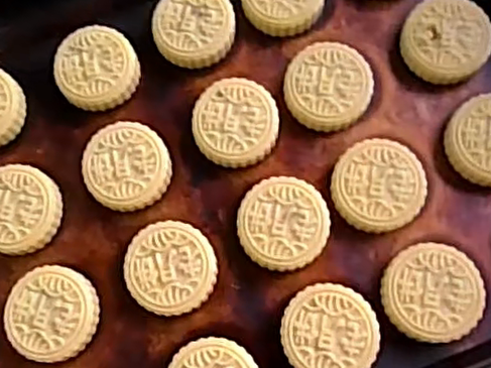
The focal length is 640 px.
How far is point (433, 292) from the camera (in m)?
0.472
